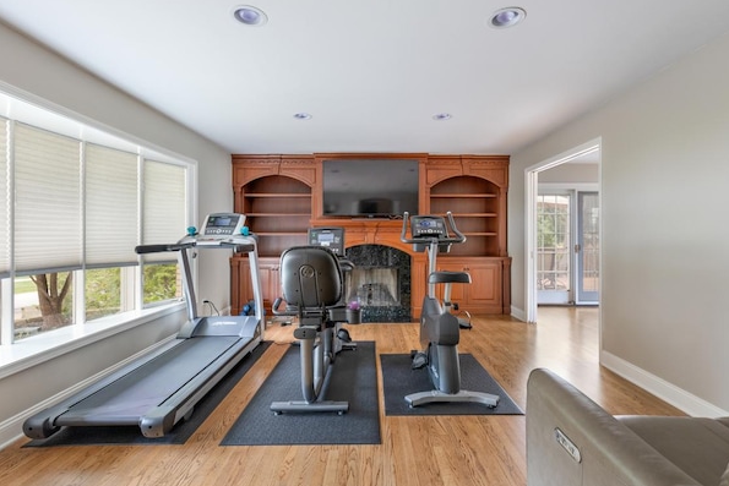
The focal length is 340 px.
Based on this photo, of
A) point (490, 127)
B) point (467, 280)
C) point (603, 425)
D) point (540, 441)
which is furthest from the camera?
point (490, 127)

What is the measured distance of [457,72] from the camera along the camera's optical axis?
2.54 metres

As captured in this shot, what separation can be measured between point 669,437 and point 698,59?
8.09 ft

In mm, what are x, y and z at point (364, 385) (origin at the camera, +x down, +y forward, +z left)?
(1167, 2747, -2)

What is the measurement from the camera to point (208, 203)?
452cm

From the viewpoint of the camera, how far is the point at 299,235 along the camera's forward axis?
5.36 m

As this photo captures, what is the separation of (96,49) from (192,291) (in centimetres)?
227

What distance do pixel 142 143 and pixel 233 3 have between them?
197 cm

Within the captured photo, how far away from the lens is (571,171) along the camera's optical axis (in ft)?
19.4

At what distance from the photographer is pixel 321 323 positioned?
2379 mm

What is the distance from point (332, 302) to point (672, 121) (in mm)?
2799

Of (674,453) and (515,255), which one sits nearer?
(674,453)

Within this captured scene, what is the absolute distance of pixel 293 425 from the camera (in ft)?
7.07

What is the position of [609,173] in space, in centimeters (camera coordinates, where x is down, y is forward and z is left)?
(-64, 307, -226)

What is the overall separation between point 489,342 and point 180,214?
155 inches

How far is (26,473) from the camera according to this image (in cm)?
177

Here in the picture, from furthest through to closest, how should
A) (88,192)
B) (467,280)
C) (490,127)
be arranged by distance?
(490,127) → (88,192) → (467,280)

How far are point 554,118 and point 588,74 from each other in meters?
0.99

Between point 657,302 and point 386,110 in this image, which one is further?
point 386,110

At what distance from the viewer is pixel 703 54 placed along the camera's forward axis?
2193 millimetres

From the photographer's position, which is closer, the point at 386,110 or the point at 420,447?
the point at 420,447

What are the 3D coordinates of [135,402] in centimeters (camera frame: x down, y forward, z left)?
(103, 219, 148)

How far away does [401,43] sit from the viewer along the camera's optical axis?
7.14 feet
